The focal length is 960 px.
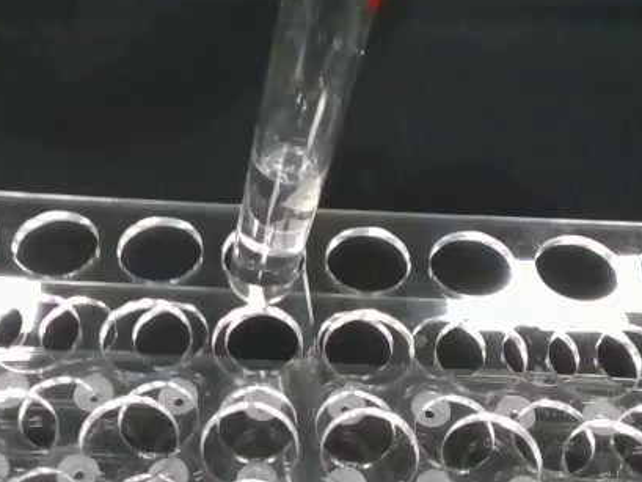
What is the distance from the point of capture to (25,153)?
0.33 m

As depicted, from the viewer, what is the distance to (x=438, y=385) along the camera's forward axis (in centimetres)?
23.3

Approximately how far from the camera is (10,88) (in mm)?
354

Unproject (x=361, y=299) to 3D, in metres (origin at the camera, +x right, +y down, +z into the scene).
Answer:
(0.009, 0.013, 0.220)

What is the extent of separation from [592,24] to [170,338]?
0.24 m

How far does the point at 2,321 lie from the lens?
23.6 centimetres

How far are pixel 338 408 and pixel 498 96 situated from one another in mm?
183

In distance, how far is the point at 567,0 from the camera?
41.4 cm

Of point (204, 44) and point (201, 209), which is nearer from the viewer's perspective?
point (201, 209)

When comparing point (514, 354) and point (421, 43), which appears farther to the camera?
point (421, 43)

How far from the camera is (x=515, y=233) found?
0.755ft

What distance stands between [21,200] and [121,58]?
0.491 ft

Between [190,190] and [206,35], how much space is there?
0.08 meters

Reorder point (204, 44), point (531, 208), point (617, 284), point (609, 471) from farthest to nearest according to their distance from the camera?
point (204, 44), point (531, 208), point (609, 471), point (617, 284)

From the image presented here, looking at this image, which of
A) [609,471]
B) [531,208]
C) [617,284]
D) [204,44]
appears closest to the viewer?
[617,284]

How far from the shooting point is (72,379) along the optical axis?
0.23 meters

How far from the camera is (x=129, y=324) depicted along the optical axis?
23.1 cm

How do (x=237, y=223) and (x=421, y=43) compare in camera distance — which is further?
(x=421, y=43)

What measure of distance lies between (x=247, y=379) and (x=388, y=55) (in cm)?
19.3

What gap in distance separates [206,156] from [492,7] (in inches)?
5.77

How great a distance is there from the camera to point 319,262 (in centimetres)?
22.4

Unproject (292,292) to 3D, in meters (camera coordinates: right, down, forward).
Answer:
(-0.007, 0.012, 0.223)

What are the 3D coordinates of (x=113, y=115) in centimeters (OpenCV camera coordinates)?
(-7.5, -4.6, 34.9)
